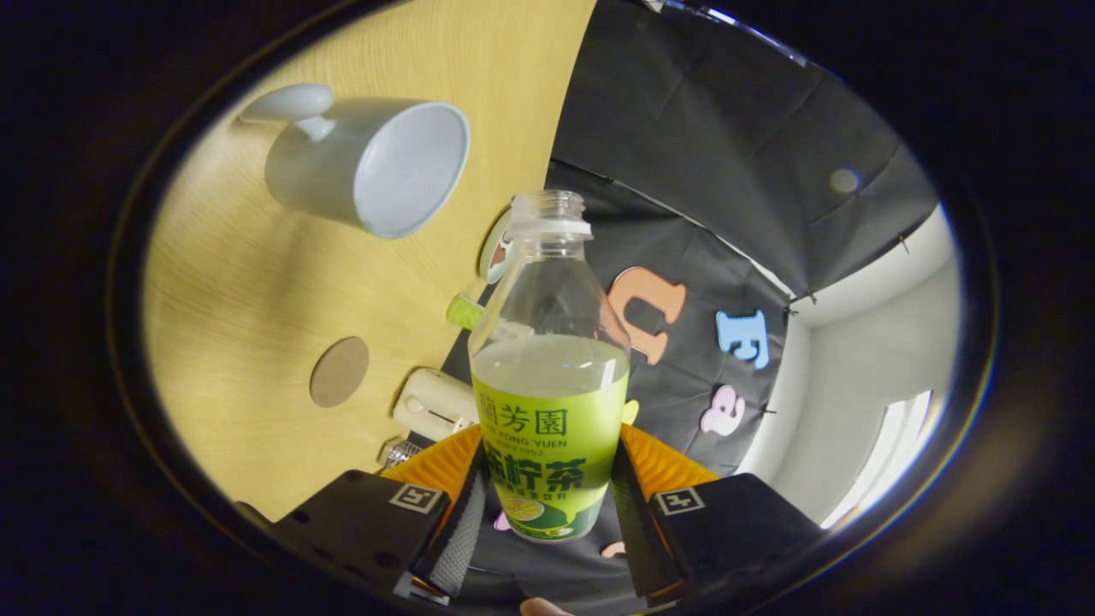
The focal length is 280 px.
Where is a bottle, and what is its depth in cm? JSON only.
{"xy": [549, 345], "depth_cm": 9.0}
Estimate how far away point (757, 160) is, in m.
0.62
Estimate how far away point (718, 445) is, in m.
0.92
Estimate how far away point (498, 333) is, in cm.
9.5
